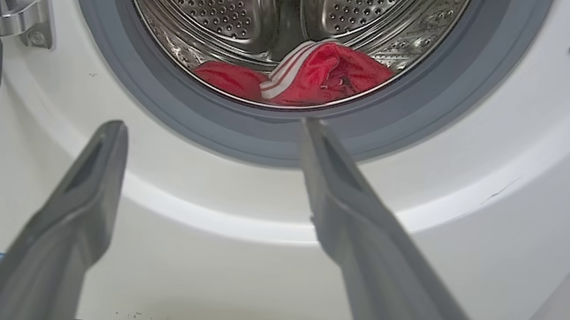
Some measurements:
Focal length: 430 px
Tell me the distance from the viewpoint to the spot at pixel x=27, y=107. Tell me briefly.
The depth of the spot at pixel x=27, y=107 is 13.5 inches.

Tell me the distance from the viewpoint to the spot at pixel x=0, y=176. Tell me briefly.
The depth of the spot at pixel x=0, y=176 is 15.3 inches.

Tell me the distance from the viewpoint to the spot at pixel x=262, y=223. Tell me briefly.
The depth of the spot at pixel x=262, y=223 is 17.6 inches.

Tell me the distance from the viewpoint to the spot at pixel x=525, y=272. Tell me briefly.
The depth of the spot at pixel x=525, y=272 is 18.5 inches.

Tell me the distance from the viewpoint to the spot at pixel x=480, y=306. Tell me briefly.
The depth of the spot at pixel x=480, y=306 is 19.9 inches.

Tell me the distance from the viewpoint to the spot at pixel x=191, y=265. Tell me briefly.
The depth of the spot at pixel x=191, y=265 is 18.5 inches.

